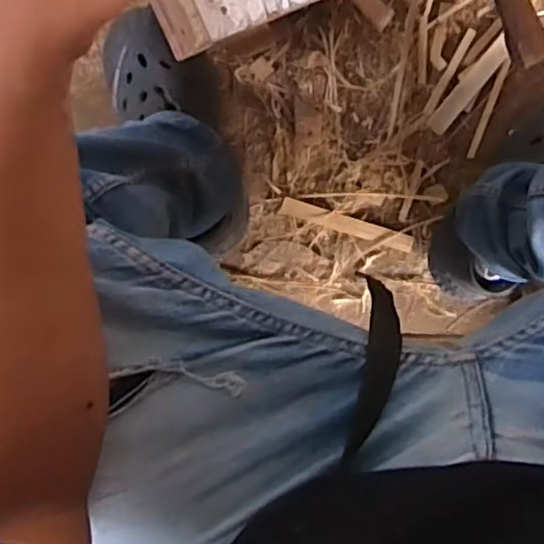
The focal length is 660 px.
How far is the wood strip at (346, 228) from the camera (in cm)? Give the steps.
Opposite edges: (281, 205), (414, 246)
Real size ~ 16.8 cm
Size in pixels = sqrt((414 - 281)**2 + (246 - 205)**2) = 139 px
Distance = focal length * real size / size in pixels = 660 * 16.8 / 139 = 79.8 cm
